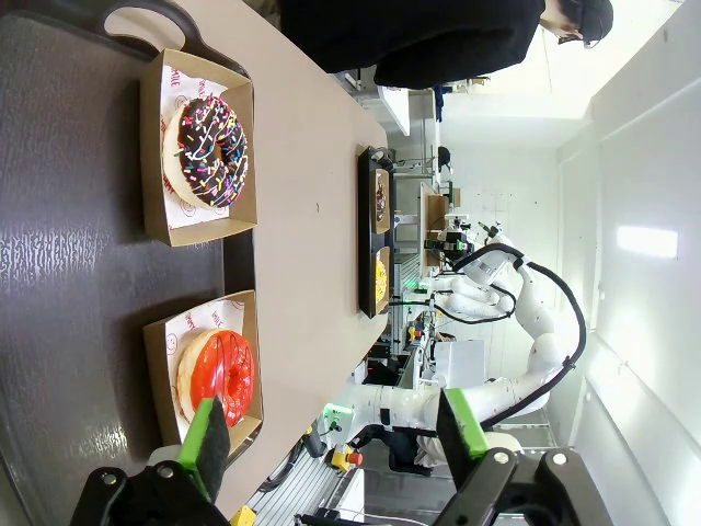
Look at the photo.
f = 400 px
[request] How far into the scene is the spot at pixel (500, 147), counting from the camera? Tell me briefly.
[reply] Maybe 4.136m.
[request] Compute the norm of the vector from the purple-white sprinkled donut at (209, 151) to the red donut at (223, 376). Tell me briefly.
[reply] Around 0.187m, point to point.
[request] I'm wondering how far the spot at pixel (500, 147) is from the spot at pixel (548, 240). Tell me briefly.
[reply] approx 1.199m
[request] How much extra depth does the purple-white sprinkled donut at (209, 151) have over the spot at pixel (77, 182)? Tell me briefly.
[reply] About 0.068m.
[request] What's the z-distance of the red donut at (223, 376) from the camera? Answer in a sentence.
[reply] I'd estimate 0.326m.
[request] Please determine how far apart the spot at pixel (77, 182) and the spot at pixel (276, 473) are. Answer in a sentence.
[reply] My estimate is 0.786m.
